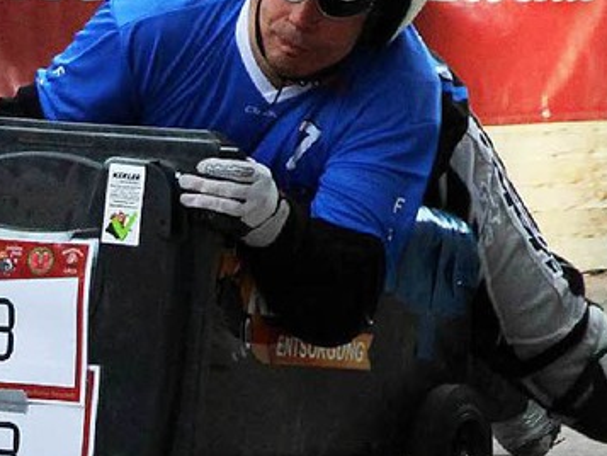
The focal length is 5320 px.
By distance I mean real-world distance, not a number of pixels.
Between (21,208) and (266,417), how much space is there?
631mm

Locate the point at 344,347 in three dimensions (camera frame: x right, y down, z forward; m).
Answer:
(0.08, 0.23, 10.03)

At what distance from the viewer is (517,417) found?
12.2m

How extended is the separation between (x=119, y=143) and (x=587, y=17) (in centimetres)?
1265

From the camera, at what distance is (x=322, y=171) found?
9.84 m

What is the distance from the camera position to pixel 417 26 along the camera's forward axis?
1996 cm

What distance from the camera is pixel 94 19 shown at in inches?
396

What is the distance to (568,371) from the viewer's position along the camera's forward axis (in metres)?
10.8

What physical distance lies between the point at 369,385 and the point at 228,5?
2.69 ft

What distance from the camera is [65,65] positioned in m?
10.0

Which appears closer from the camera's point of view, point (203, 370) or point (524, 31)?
point (203, 370)

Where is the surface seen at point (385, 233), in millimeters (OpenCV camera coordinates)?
(148, 11, 9663)

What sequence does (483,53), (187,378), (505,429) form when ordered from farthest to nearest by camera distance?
(483,53) > (505,429) > (187,378)

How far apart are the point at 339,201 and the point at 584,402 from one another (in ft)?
4.72

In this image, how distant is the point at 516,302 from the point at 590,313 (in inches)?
11.0

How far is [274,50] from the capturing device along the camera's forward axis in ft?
31.9

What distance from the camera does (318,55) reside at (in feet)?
31.8

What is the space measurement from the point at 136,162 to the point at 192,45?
756 millimetres

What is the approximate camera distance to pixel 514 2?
2108 cm

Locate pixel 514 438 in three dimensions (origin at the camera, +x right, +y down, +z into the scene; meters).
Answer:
(0.49, 0.49, 12.49)

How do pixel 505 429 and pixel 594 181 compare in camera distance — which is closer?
pixel 505 429

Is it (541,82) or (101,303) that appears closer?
(101,303)

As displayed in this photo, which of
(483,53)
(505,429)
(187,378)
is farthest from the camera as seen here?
(483,53)
